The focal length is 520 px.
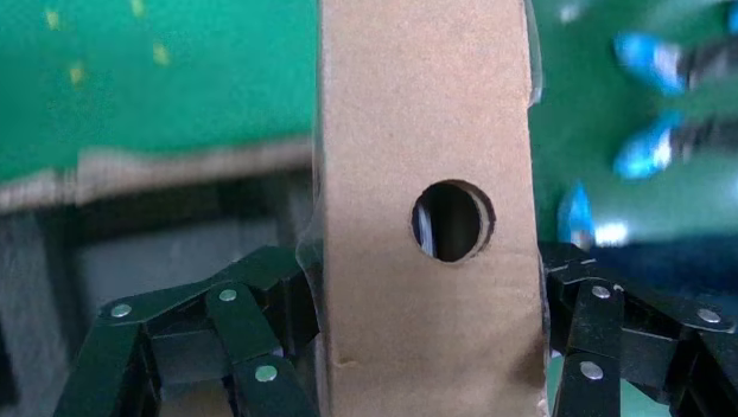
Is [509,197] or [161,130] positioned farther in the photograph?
[161,130]

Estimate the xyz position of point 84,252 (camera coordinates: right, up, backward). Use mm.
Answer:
(-297, -47, -555)

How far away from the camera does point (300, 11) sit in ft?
1.93

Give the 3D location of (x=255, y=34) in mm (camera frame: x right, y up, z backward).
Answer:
(-124, 192, -575)

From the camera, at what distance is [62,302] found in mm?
484

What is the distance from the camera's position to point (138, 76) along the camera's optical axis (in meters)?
0.54

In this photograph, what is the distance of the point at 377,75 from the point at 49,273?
0.45 meters

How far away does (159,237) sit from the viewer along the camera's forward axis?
1.884 feet

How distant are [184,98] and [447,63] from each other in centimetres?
48.8

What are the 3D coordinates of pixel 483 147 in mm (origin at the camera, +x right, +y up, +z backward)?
(27, 14, -121)

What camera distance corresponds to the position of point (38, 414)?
45.8 cm

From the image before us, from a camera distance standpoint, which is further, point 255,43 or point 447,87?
point 255,43

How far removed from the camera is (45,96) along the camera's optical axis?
0.52m

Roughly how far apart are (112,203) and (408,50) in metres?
0.52

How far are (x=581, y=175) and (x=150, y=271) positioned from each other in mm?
1260

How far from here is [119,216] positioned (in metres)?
0.56

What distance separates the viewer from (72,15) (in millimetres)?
522

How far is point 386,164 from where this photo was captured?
0.390 ft

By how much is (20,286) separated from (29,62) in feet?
0.71

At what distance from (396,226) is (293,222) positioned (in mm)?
500
